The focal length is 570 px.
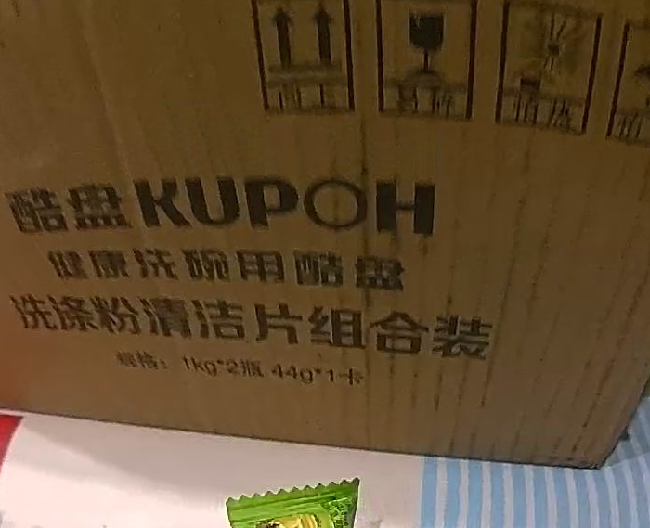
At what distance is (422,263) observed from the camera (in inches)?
4.74

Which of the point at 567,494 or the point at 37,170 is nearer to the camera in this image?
the point at 37,170

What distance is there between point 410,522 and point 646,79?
126mm

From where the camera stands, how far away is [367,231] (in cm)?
11.8

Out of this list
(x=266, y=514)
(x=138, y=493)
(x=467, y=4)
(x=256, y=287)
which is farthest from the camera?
(x=138, y=493)

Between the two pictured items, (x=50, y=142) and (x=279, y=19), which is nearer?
(x=279, y=19)

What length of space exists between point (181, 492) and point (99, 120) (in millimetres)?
110

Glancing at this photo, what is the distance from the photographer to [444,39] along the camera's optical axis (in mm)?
92

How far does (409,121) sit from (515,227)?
0.099 ft

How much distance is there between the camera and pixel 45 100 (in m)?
0.110

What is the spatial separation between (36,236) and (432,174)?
0.096m

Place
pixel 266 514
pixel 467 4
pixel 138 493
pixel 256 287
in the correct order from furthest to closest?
1. pixel 138 493
2. pixel 256 287
3. pixel 266 514
4. pixel 467 4

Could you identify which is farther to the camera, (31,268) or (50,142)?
(31,268)

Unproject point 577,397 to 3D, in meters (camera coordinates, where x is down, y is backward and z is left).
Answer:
(0.032, -0.136, -0.066)

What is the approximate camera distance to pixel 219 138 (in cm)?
11.1

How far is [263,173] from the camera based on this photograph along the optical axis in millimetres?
114

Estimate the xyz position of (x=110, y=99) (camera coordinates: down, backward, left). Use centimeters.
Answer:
(-3.5, -10.8, 4.2)

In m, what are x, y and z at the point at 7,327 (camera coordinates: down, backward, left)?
(0.015, -0.156, 0.097)

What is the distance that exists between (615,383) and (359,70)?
0.318 feet

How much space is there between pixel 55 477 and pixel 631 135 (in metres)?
0.187

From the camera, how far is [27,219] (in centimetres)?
13.0

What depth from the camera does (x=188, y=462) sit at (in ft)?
0.546

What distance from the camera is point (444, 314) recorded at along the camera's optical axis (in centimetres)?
12.7
